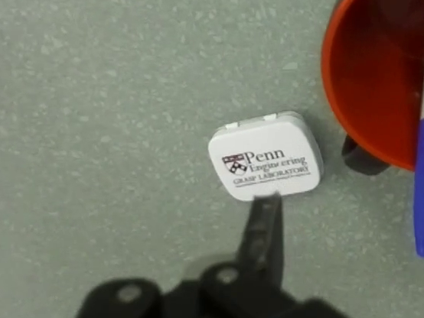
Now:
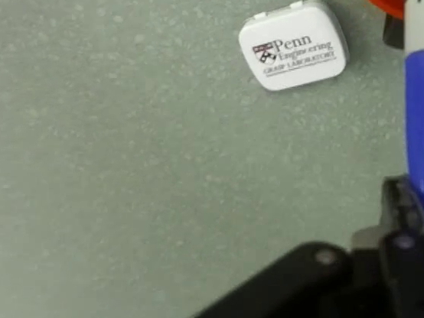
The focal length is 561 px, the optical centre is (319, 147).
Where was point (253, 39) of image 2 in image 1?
[223, 149]
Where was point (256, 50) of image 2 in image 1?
[225, 161]
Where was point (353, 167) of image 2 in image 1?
[327, 278]
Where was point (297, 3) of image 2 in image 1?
[271, 115]
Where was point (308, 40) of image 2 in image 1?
[281, 154]
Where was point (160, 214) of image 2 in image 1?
hidden
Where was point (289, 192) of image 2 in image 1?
hidden
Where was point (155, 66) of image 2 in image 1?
[121, 166]
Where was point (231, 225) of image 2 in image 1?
out of view
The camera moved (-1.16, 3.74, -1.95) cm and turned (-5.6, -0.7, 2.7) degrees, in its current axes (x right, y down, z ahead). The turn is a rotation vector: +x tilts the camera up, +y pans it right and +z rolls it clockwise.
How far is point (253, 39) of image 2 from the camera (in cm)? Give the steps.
Match in image 1: (223, 149)
Lens distortion: small
Without the rotation = (223, 149) rotated by (5.6, 0.7, -2.7) degrees = (229, 98)
Parallax in y = 98 - 39 = 59 px
Pixels from centre = 98 - 147 = -49 px
Depth = (focal length * move down - pixels from centre * move ahead) / parallax = (561 * 3.74 - (-49) * (-1.95)) / 59 = (2098.14 - 95.55) / 59 = 2002.59 / 59 = 33.9 cm
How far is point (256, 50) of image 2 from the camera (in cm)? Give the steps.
Match in image 1: (225, 161)
Lens distortion: small
Without the rotation = (225, 161) rotated by (5.6, 0.7, -2.7) degrees = (231, 110)
Parallax in y = 110 - 50 = 60 px
Pixels from centre = 110 - 147 = -37 px
Depth = (focal length * move down - pixels from centre * move ahead) / parallax = (561 * 3.74 - (-37) * (-1.95)) / 60 = (2098.14 - 72.15) / 60 = 2025.99 / 60 = 33.8 cm
